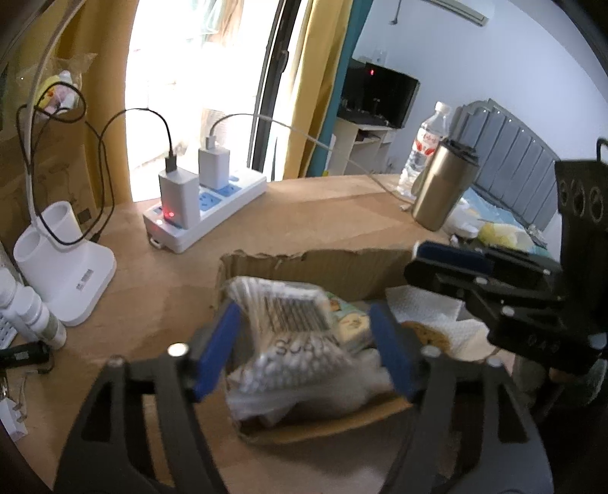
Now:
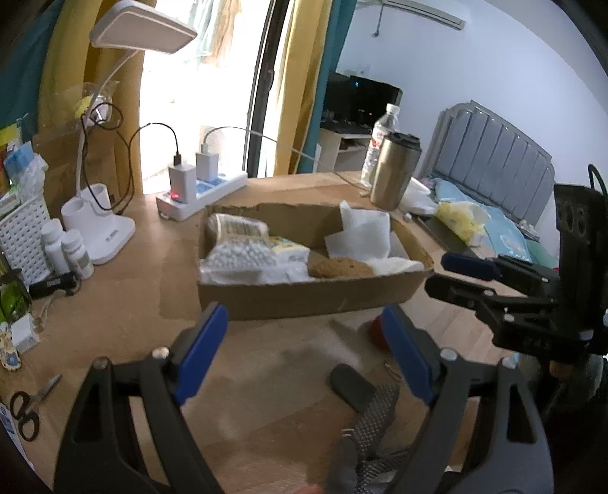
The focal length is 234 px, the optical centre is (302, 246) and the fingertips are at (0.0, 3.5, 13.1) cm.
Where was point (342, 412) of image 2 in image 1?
out of view
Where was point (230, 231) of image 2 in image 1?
[275, 321]
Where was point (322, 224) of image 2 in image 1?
[386, 271]
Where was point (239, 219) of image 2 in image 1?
[283, 289]
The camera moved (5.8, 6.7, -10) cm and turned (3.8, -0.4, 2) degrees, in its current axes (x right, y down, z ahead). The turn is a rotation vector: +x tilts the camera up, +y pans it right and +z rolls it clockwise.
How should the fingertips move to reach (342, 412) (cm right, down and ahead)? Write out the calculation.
Match in image 1: out of view, so can't triangulate
Estimated depth ≈ 16.7 cm
Right of the camera ≈ 3.6 cm
Down from the camera ≈ 14.8 cm
From the fingertips = (right, down, depth) - fingertips = (3.6, 14.8, 16.7) - (0.0, 3.5, 13.1) = (3.6, 11.3, 3.6) cm
Is that point where the fingertips would close? no
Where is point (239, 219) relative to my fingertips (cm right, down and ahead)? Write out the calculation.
Match in image 1: (283, 289)
Lens distortion: small
Corrected for the turn = (283, 289) rotated by (-3.8, 0.4, -2) degrees = (286, 306)
Parallax in y = 306 - 219 = 87 px
Pixels from centre = 306 - 246 = 60 px
Depth = (focal length × move down - pixels from centre × move ahead) / parallax = (234 × 6.7 - 60 × (-10)) / 87 = (1567.8 - (-600)) / 87 = 2167.8 / 87 = 24.9 cm
Right of the camera = (x - centre x) × depth / focal length = (239 - 302) × 24.9 / 234 = -6.7 cm
Down from the camera = (y - centre y) × depth / focal length = (219 - 246) × 24.9 / 234 = -2.9 cm
From the fingertips = (right, down, depth) - fingertips = (-6.7, -2.9, 24.9) - (0.0, 3.5, 13.1) = (-6.7, -6.4, 11.8) cm
Is that point where the fingertips would close? no
